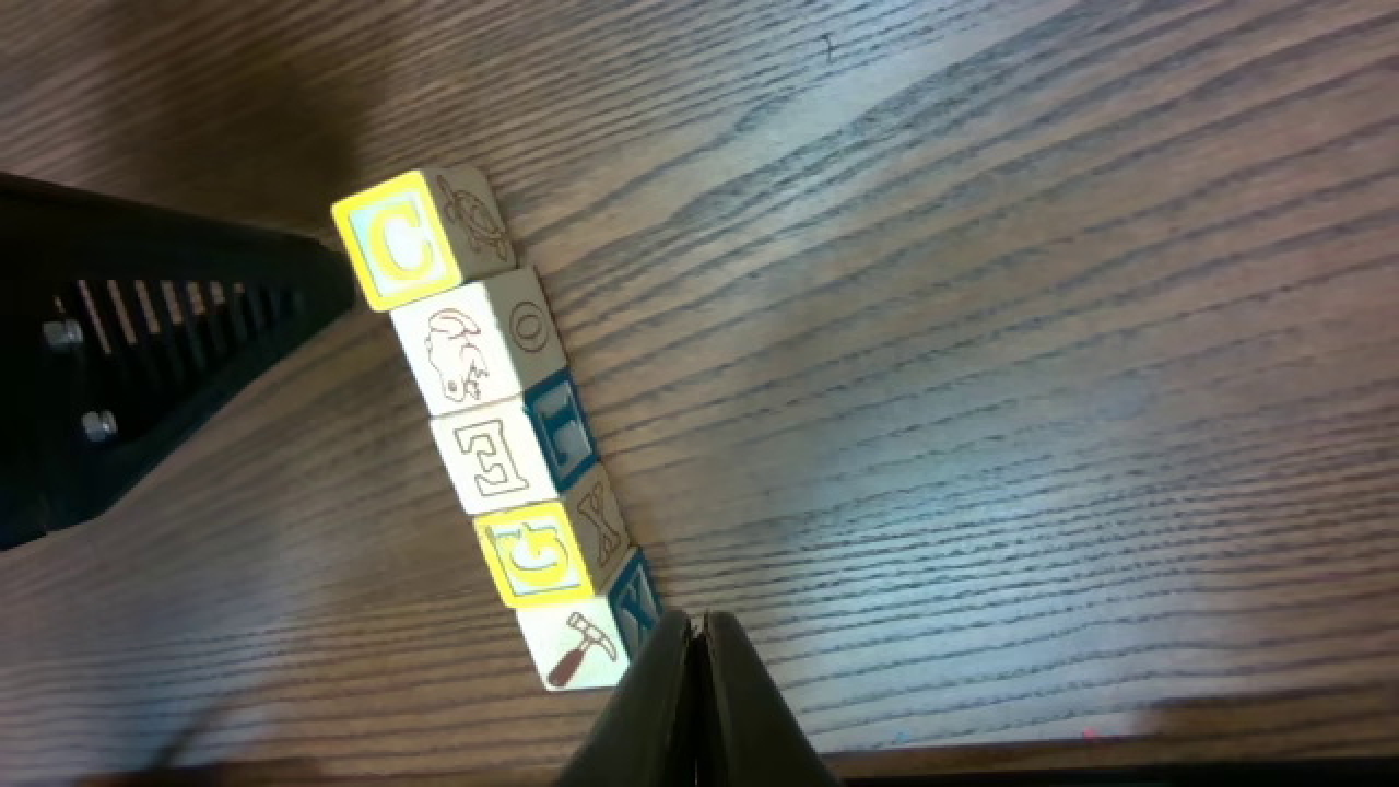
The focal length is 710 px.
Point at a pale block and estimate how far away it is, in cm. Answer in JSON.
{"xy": [516, 451], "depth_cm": 18.8}
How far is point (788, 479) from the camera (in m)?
0.205
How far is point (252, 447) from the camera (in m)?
0.253
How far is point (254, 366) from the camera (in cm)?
17.3
